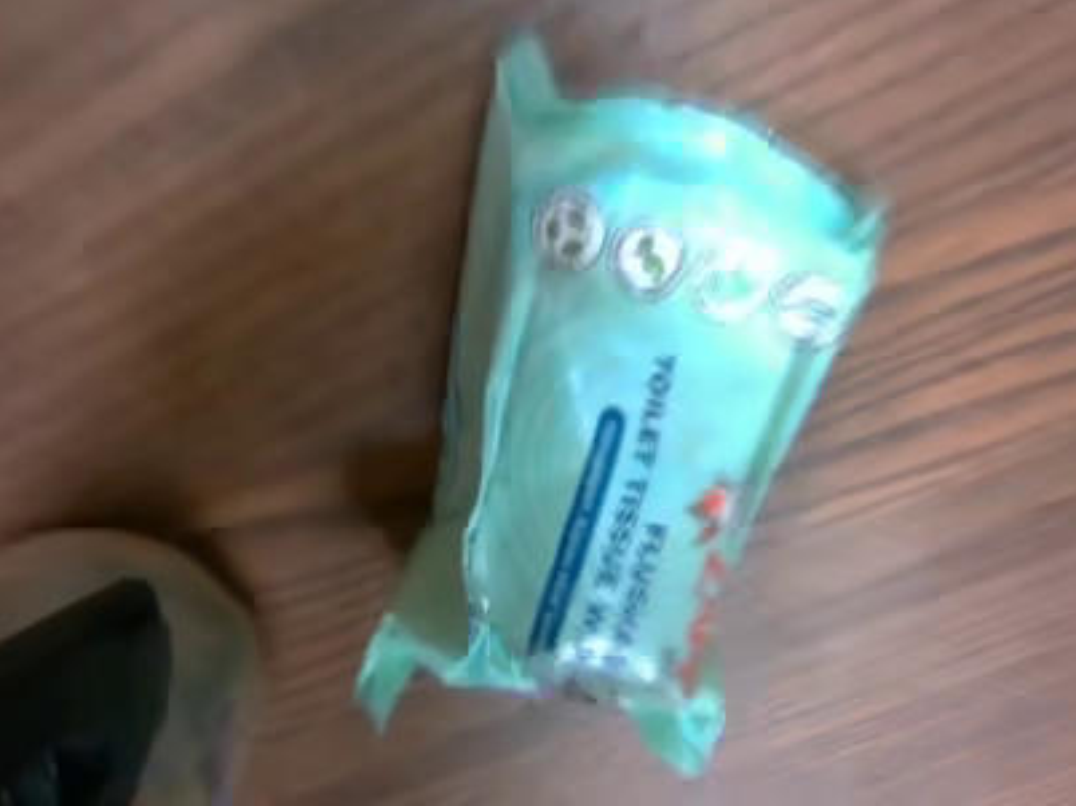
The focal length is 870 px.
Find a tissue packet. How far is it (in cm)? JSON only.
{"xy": [638, 408], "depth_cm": 14.7}
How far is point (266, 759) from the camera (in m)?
0.194
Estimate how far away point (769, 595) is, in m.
0.193
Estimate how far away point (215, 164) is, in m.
0.158
